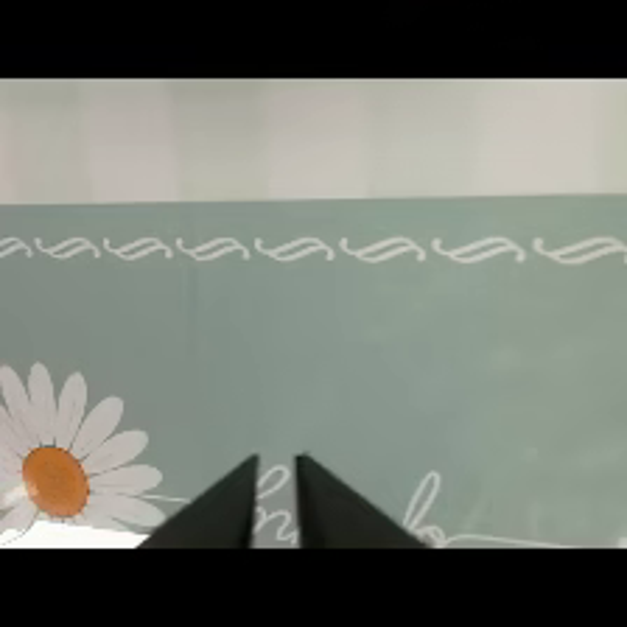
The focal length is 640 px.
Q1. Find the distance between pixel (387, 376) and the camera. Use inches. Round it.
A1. 10 inches

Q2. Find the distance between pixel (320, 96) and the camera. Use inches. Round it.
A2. 10 inches

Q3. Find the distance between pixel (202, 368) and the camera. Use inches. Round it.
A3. 11 inches

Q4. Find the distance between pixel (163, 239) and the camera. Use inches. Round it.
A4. 11 inches

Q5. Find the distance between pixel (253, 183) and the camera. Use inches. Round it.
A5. 10 inches

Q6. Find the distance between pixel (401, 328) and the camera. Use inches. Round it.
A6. 10 inches

